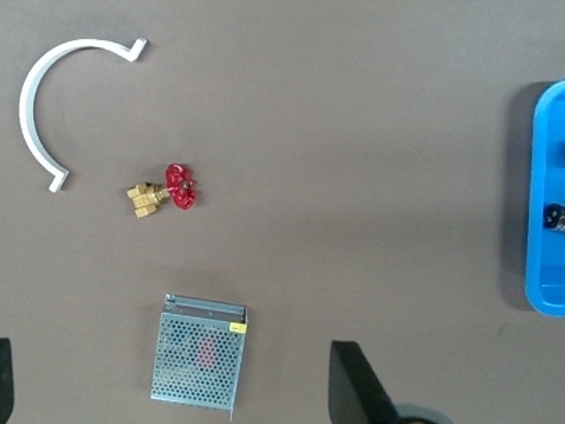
| gripper opening for the metal box seen at (201,338) (meters) | 0.098 |
